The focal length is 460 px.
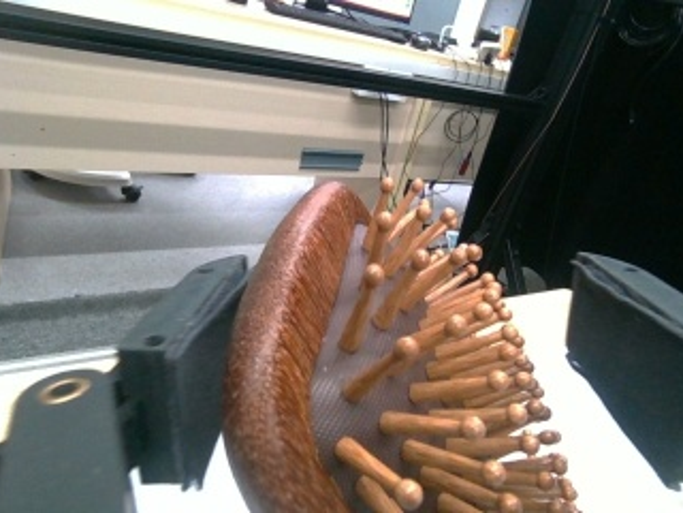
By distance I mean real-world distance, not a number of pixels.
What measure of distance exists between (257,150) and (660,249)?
114.0cm

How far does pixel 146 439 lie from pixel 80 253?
151.6 centimetres

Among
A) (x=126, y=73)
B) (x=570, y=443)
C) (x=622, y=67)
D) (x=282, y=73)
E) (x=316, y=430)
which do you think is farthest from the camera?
(x=622, y=67)

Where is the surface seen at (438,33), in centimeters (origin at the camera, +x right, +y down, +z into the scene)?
(33.5, -76.7, 157.2)

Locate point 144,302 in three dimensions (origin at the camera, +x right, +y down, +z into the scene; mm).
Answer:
(-532, 124, 1278)

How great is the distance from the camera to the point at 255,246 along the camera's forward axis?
1.624 metres

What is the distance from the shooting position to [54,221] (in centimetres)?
150.1

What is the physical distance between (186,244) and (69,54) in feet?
2.197

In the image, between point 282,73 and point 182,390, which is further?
point 282,73

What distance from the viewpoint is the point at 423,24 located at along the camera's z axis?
1730 millimetres

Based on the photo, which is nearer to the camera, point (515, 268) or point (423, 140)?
point (515, 268)

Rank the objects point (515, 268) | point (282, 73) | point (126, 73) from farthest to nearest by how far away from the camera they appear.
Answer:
point (515, 268), point (126, 73), point (282, 73)

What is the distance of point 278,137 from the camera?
133.9 cm

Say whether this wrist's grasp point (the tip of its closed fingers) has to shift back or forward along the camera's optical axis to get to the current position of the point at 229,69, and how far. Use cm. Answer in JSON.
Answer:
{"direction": "forward", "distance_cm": 75.0}

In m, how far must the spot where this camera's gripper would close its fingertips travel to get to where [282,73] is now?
0.883

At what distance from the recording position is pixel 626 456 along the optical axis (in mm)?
330

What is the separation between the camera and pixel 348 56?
1.240m

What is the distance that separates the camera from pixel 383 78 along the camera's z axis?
100.4 centimetres

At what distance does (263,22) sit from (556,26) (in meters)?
0.733

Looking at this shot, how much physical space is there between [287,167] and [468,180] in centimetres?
70.6

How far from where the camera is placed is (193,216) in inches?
67.22

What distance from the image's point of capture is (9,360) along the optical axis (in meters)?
1.039

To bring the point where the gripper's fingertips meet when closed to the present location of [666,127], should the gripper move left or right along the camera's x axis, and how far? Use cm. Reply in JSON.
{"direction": "right", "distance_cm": 83.4}

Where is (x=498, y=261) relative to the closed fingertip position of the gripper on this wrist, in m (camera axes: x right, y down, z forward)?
(0.480, 0.009, 1.323)

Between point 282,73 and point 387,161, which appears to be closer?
point 282,73

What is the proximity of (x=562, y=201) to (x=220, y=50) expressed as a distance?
1.051 metres

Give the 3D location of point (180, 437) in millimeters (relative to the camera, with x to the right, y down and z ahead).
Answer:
(-23, 26, 67)
